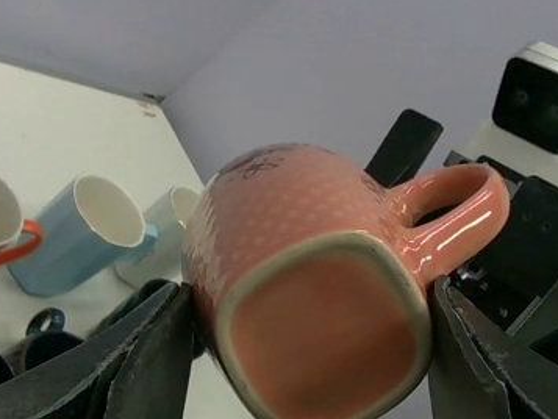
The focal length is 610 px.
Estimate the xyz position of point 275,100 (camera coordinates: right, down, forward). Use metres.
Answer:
(-0.004, -0.181, 1.015)

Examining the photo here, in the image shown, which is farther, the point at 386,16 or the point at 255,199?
the point at 386,16

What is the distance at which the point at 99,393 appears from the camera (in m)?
0.100

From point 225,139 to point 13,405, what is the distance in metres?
0.981

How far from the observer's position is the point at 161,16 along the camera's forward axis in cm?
90.6

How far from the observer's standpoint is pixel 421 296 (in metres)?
0.129

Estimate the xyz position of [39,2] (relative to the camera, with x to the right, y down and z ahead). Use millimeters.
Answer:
(-293, -255, 771)

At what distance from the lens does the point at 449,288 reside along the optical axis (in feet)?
0.438

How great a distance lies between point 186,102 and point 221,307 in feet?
3.285

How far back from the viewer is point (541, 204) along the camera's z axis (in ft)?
0.833

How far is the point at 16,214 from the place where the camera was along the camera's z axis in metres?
0.498

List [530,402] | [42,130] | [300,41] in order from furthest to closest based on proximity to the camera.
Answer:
[300,41]
[42,130]
[530,402]

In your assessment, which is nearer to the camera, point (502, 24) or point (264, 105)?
point (502, 24)

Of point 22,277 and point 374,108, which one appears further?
point 374,108

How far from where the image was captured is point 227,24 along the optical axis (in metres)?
1.007

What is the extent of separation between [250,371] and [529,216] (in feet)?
0.568

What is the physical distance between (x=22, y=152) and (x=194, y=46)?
1.305ft

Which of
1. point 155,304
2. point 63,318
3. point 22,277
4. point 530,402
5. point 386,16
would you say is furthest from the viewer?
point 386,16

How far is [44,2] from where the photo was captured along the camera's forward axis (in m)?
0.775

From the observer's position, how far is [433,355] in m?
0.131

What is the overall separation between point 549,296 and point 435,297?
0.385ft

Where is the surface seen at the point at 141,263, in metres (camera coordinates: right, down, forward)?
(-0.149, 0.059, 0.686)

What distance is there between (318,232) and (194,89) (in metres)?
0.999
